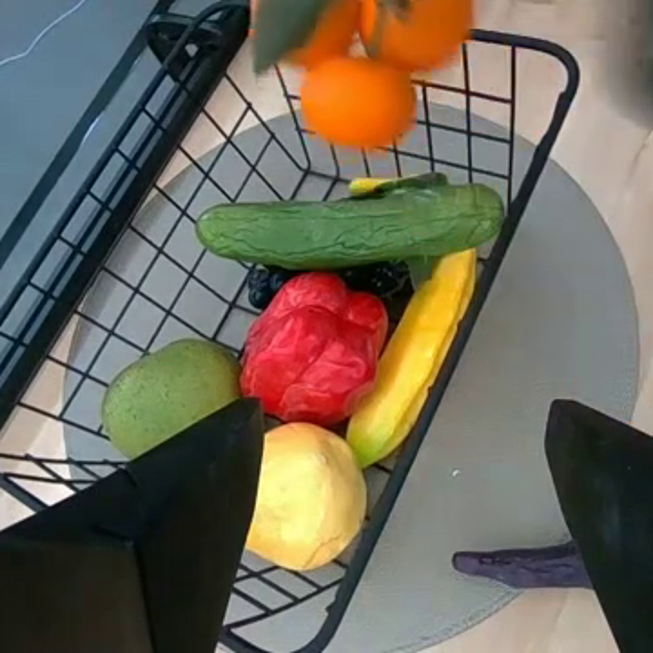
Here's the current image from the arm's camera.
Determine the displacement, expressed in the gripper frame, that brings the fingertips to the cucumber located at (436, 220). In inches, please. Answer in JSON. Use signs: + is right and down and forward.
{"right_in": 1.1, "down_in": -0.5, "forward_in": 6.7}
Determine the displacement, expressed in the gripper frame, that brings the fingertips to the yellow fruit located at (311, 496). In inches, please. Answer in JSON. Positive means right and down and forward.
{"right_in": -1.1, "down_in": 4.1, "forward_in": 4.9}
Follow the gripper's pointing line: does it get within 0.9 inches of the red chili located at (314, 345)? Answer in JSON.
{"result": false}
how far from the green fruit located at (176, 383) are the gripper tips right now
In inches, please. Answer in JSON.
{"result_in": 9.0}
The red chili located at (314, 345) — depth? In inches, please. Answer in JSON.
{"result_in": 11.2}
